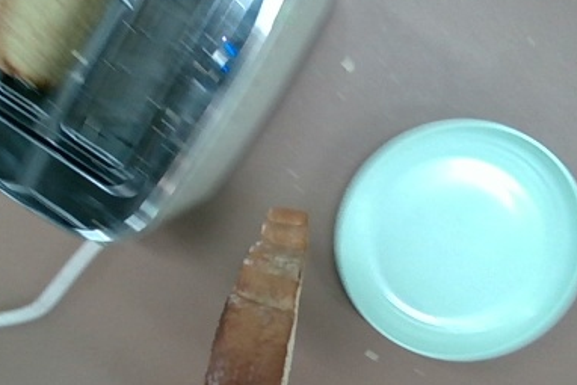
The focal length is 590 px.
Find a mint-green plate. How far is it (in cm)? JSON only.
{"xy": [464, 236], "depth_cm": 48.8}
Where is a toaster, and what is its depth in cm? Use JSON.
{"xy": [215, 12], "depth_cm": 30.8}
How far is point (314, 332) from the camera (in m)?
0.531
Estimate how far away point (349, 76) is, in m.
0.479
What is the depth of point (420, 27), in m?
0.464
